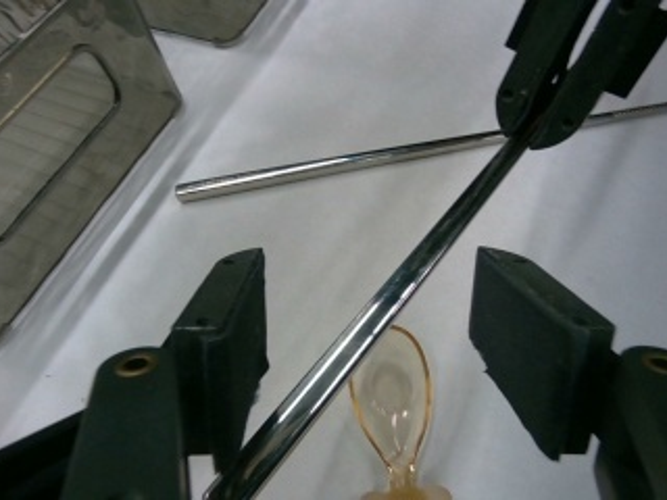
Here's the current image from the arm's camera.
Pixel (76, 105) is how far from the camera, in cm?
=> ~17.7 centimeters
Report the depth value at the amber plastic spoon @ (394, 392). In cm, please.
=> ~15.8 centimeters
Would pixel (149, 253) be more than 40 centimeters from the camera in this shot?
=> No
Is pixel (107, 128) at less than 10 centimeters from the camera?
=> No
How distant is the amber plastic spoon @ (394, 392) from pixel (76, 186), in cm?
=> ~15.4 centimeters
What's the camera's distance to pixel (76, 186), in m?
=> ~0.189 meters
